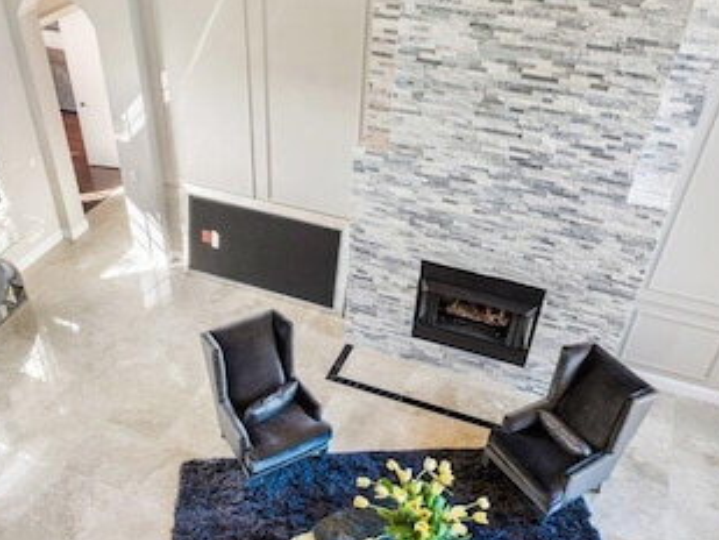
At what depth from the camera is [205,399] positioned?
5.98 m

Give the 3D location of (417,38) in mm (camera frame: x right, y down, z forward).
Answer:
(382, -1573, 5210)

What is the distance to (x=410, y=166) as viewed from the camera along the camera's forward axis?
225 inches

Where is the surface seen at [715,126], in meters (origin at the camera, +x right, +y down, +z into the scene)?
(2.42, -0.96, 5.30)

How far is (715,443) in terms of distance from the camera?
587cm

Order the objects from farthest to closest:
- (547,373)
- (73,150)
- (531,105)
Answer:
(73,150), (547,373), (531,105)

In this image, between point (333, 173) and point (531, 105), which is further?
point (333, 173)

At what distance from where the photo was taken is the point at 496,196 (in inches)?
220

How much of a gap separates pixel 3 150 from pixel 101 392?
2.70 metres

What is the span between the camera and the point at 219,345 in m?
5.18

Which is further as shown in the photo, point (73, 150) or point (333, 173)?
point (73, 150)

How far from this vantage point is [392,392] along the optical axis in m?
6.19

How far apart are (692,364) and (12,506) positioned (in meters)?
5.49

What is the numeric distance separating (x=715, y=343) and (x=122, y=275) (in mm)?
5512

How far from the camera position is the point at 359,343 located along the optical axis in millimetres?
6683

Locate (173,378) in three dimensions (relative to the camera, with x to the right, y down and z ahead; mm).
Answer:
(-1632, 950, 6166)

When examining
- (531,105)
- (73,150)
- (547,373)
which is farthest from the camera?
(73,150)

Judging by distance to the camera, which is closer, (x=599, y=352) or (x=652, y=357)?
(x=599, y=352)

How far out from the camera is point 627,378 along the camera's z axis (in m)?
4.99

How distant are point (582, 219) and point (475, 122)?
3.45 ft

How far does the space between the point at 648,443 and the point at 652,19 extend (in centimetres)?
315

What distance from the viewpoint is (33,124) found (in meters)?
7.23

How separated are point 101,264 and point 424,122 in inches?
155
